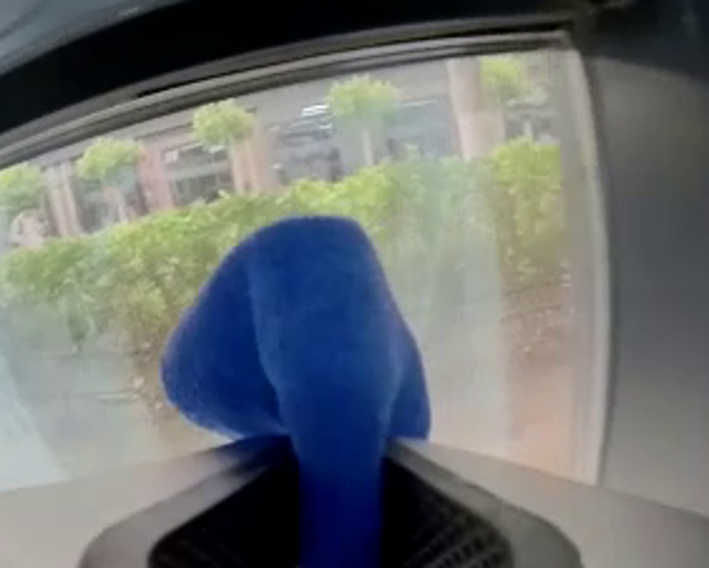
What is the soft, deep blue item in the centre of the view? A cloth
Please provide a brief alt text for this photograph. Blue cloth held before a window
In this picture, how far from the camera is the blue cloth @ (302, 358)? Approximately 9.3 centimeters
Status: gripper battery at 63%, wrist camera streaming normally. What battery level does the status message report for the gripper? 63%
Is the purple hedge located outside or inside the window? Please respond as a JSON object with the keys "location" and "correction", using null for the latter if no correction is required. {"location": "outside", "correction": "The hedge is green, not purple."}
